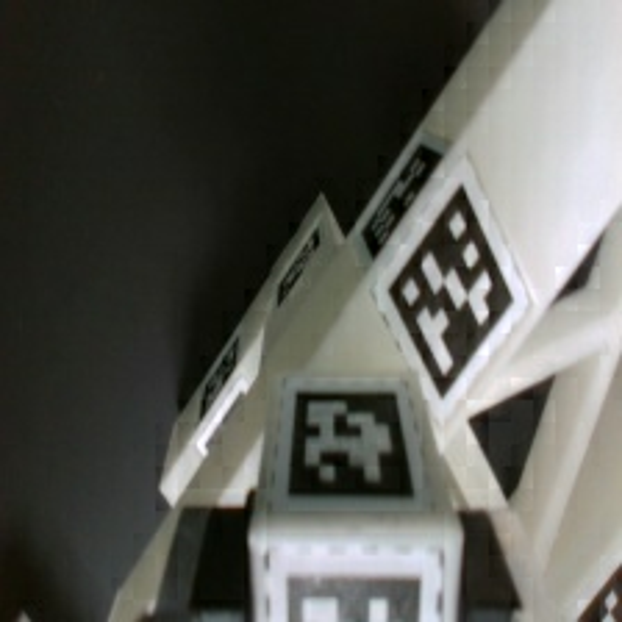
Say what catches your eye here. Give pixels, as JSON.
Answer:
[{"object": "white tagged post", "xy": [348, 445]}]

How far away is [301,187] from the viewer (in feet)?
0.626

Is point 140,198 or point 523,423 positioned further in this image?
point 523,423

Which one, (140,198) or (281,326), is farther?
(140,198)

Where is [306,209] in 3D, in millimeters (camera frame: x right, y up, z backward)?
(-4, 24, -193)

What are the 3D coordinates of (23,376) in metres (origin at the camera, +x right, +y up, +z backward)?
(-0.133, -0.018, -0.201)

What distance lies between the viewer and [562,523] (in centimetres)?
11.5

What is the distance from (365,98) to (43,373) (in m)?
0.160

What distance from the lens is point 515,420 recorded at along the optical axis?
0.697 ft

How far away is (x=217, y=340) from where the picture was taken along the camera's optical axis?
0.201 metres

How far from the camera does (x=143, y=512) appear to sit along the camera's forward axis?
213mm

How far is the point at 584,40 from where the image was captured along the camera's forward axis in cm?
9.0

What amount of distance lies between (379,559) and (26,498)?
21.2 centimetres

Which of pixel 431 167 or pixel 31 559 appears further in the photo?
pixel 31 559

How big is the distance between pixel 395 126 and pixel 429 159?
0.287 feet

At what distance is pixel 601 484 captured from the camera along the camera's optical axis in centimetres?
11.6

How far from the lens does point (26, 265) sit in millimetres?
192

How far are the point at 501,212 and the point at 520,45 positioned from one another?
0.020 m
